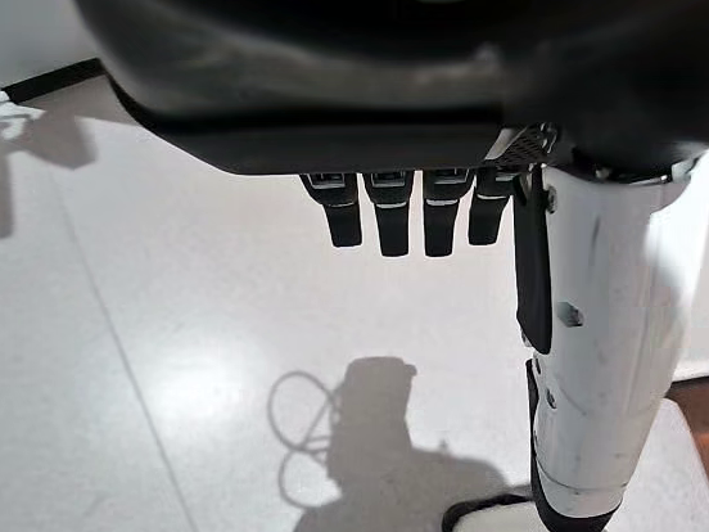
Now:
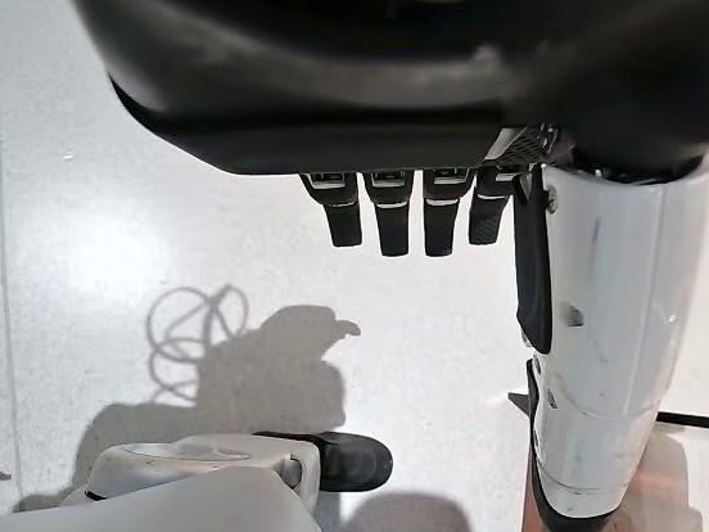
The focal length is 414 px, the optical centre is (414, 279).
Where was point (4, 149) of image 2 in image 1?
[144, 338]
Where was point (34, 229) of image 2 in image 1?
[191, 396]
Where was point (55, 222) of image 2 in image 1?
[205, 383]
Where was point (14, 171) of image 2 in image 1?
[158, 353]
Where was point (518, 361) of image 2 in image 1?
hidden
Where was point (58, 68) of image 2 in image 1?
[159, 255]
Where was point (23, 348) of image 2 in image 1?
[221, 503]
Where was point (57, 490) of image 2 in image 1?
out of view
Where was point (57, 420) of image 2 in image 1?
out of view
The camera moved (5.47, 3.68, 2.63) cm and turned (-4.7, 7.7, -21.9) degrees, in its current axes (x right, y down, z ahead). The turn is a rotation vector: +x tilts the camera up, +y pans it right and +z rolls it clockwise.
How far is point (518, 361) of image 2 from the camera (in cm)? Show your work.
In image 1: hidden, so can't triangulate
Estimated depth ≈ 64.3 cm
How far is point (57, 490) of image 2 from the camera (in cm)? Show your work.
In image 1: out of view, so can't triangulate
Estimated depth ≈ 42.9 cm
